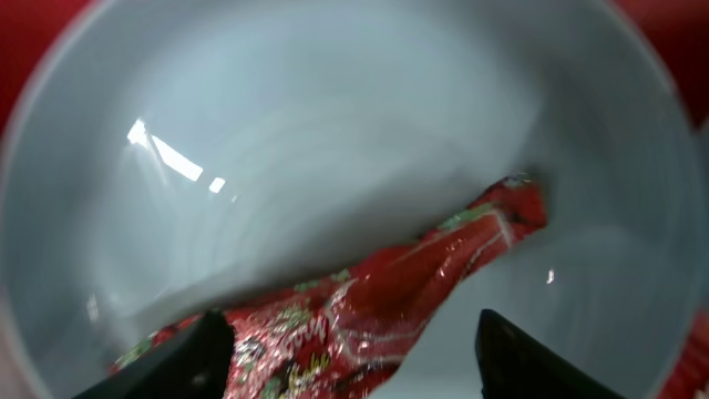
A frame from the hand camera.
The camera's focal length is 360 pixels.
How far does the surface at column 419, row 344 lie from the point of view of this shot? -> 5.0 in.
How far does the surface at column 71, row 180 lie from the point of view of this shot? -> 3.8 in.
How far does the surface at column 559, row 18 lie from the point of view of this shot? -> 3.2 in.
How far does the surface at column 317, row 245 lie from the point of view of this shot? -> 4.5 in.
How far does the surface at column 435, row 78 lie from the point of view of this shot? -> 3.9 in.
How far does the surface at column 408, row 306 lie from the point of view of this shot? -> 4.1 in.
